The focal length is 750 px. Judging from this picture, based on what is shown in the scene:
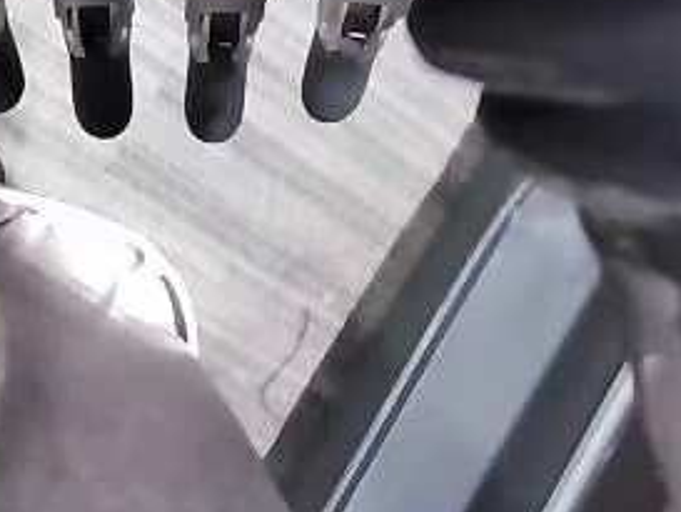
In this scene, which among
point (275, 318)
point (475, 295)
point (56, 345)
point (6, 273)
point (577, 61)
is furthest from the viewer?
point (275, 318)

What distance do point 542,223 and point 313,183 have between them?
179 mm

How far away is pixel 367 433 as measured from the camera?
0.552 metres

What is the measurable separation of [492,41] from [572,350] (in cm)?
58.0

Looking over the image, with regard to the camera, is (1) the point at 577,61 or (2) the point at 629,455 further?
(2) the point at 629,455

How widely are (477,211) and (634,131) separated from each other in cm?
56.8

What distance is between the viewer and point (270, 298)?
0.643 meters

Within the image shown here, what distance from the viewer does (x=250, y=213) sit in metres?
0.628

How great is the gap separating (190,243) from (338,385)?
184 mm

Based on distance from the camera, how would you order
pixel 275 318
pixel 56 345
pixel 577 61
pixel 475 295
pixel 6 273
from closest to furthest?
pixel 577 61
pixel 56 345
pixel 6 273
pixel 475 295
pixel 275 318

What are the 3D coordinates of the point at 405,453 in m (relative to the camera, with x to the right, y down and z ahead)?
(0.045, 0.142, 0.560)

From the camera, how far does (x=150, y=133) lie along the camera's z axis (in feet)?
1.919

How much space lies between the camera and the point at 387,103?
0.672m

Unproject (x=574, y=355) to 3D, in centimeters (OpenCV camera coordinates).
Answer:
(17.2, 7.7, 61.9)

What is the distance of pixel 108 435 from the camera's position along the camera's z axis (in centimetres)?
12.1

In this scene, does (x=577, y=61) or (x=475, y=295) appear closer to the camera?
(x=577, y=61)

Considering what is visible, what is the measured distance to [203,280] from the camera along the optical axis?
2.017 ft

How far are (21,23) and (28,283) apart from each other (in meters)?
0.438

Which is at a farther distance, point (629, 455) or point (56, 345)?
point (629, 455)

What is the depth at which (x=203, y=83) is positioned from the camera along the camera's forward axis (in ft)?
0.533

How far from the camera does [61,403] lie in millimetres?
125

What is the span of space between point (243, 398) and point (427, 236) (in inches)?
8.49

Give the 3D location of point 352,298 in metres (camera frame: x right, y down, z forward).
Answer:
(0.009, 0.037, 0.676)
